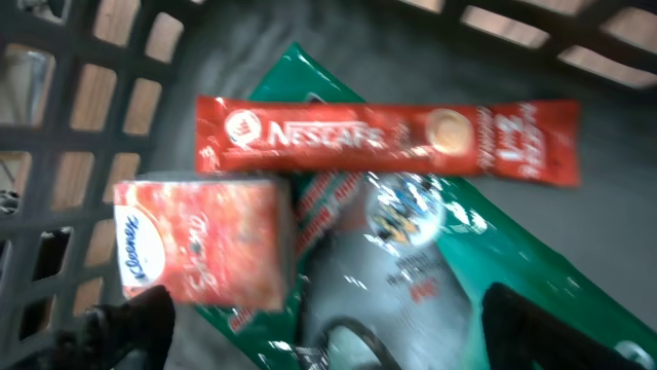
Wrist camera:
(1) For someone standing in front of the camera and facing it, is the red sachet at (507, 140) to their right or left?
Solution: Left.
(2) Would the green printed packet at (494, 253) be on the left or right hand side of a person facing the camera head-on?
Solution: Left.
(3) Which way, right or left, is the wrong direction to pan the camera to centre the red sachet at (507, 140)?
Solution: Left.
(4) Which side of the green printed packet at (494, 253) would you tap to send it away from the middle of the picture, left or right?
Solution: Left.
